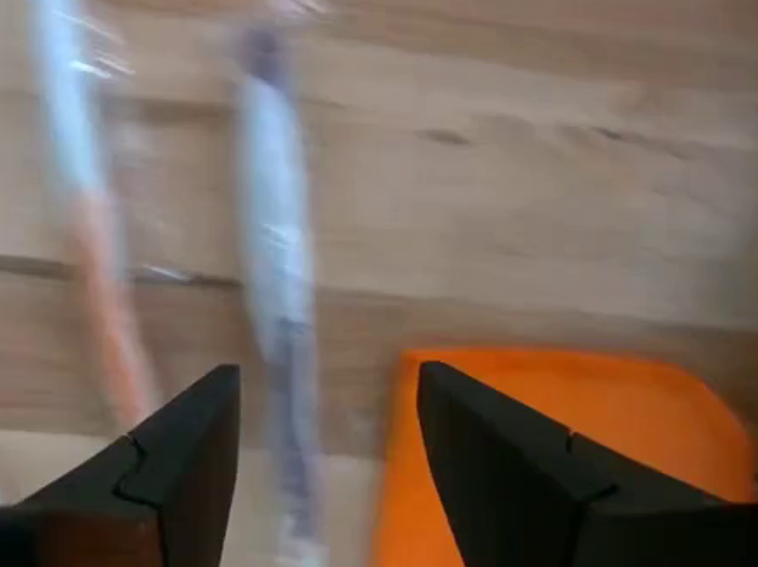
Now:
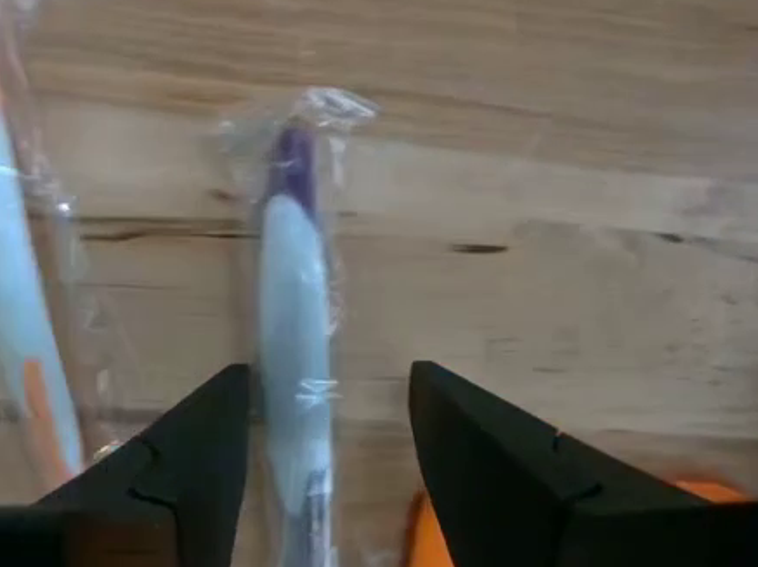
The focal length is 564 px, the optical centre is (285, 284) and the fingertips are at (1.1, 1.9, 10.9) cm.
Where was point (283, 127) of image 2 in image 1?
[269, 28]
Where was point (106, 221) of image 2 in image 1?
[129, 105]
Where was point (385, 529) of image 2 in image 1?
[370, 396]
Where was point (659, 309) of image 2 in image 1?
[602, 199]
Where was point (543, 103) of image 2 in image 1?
[492, 13]
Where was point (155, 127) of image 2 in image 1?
[165, 25]
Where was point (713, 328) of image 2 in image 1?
[651, 219]
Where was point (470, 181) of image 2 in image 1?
[433, 78]
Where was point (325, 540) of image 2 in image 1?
[308, 398]
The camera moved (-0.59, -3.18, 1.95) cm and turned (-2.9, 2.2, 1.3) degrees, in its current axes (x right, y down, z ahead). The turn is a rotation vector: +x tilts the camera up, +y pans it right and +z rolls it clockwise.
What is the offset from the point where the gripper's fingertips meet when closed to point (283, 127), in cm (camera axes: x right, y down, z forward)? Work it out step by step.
Match in image 1: (269, 28)
Lens distortion: small
With the camera's turn undone = (269, 28) rotated by (2.9, -2.2, -1.3) degrees = (240, -7)
Parallax in y = -7 - 127 = -134 px
Pixels from centre = -7 - 284 = -291 px
Depth = (focal length * move down - pixels from centre * move ahead) / parallax = (564 * (-3.18) - (-291) * 1.95) / (-134) = (-1793.52 - (-567.45)) / (-134) = -1226.07 / (-134) = 9.1 cm
Right of the camera = (x - centre x) * depth / focal length = (283 - 285) * 9.1 / 564 = 0.0 cm
Down from the camera = (y - centre y) * depth / focal length = (127 - 284) * 9.1 / 564 = -2.5 cm
From the fingertips = (right, down, depth) - fingertips = (0.0, -2.5, 9.1) - (1.1, 1.9, 10.9) = (-1.1, -4.4, -1.8) cm
Between the fingers? no
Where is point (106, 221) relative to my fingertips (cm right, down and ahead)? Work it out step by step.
Match in image 1: (129, 105)
Lens distortion: small
With the camera's turn undone = (129, 105) rotated by (2.9, -2.2, -1.3) degrees = (98, 75)
Parallax in y = 75 - 221 = -146 px
Pixels from centre = 75 - 284 = -209 px
Depth = (focal length * move down - pixels from centre * move ahead) / parallax = (564 * (-3.18) - (-209) * 1.95) / (-146) = (-1793.52 - (-407.55)) / (-146) = -1385.97 / (-146) = 9.5 cm
Right of the camera = (x - centre x) * depth / focal length = (106 - 285) * 9.5 / 564 = -3.0 cm
Down from the camera = (y - centre y) * depth / focal length = (221 - 284) * 9.5 / 564 = -1.1 cm
From the fingertips = (right, down, depth) - fingertips = (-3.0, -1.1, 9.5) - (1.1, 1.9, 10.9) = (-4.1, -3.0, -1.4) cm
Between the fingers? no
